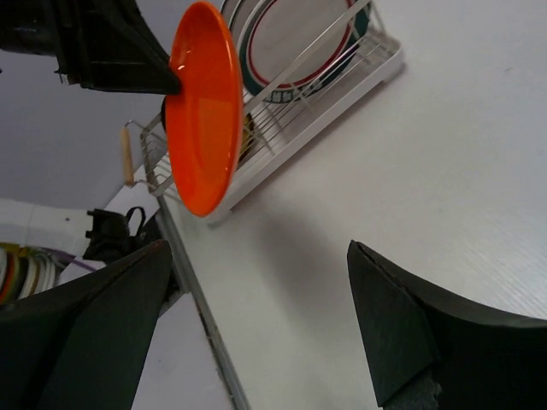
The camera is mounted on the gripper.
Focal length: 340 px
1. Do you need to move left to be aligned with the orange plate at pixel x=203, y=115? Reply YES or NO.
YES
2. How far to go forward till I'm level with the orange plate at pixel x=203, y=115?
approx. 155 millimeters
